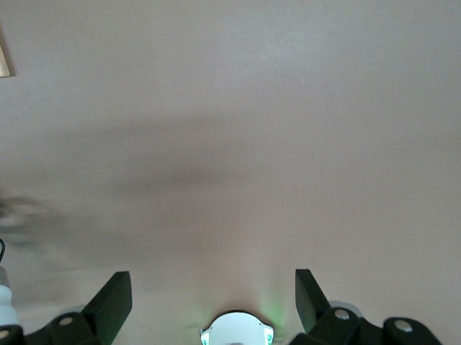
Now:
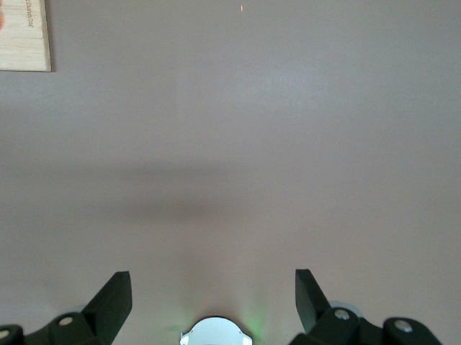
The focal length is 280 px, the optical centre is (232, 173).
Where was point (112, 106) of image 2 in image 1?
[88, 108]
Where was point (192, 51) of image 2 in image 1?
[171, 32]
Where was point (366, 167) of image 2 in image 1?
[382, 144]
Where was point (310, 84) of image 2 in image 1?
[314, 55]
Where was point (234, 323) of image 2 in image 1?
[253, 316]
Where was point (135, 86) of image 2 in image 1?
[111, 82]
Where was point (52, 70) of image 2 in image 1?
[11, 75]
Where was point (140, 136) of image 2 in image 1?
[127, 138]
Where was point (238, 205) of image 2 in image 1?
[245, 199]
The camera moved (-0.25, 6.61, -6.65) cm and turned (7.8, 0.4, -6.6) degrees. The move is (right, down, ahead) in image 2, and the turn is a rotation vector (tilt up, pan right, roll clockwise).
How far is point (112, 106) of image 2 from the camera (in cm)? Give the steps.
Same point in image 1: (88, 108)
Lens distortion: small
Without the rotation = (88, 108) rotated by (-7.8, -0.4, 6.6) degrees = (95, 131)
Shift in y = 131 - 106 = 25 px
Pixels from centre = 131 - 173 = -42 px
Depth = (focal length * move down - pixels from centre * move ahead) / shift = (280 * 6.61 - (-42) * (-6.65)) / 25 = (1850.8 - 279.3) / 25 = 1571.5 / 25 = 62.9 cm
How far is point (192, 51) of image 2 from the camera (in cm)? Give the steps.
Same point in image 1: (171, 32)
Lens distortion: small
Without the rotation = (171, 32) rotated by (-7.8, -0.4, 6.6) degrees = (186, 71)
Shift in y = 71 - 51 = 20 px
Pixels from centre = 71 - 173 = -102 px
Depth = (focal length * move down - pixels from centre * move ahead) / shift = (280 * 6.61 - (-102) * (-6.65)) / 20 = (1850.8 - 678.3) / 20 = 1172.5 / 20 = 58.6 cm
